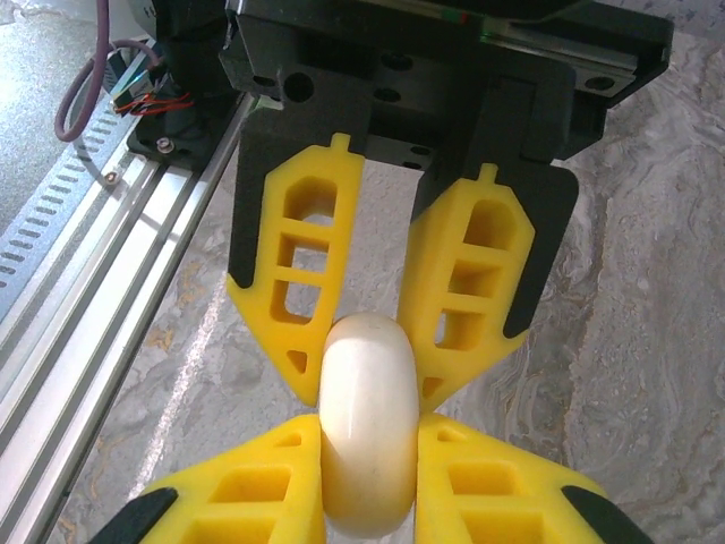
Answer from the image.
depth of the spot at 399,137
Use centimetres.
Answer: 12.3
So how far is the spot at 496,394 from the spot at 52,166, in centimetres?
Answer: 40.0
Find the distance between the spot at 52,166 and the camera. Use centimetres.
Answer: 36.8
How far into the scene is the spot at 672,433, counting from the camera, in centimetres?
Answer: 31.0
For the log: distance between the spot at 672,433 and the spot at 503,340, in centimetres?
Answer: 29.6
From the camera, how far is the spot at 503,340, in centimetres?
Answer: 10.1
Out of the spot at 211,320 and the spot at 227,462, which one is the farther away?
Answer: spot at 211,320
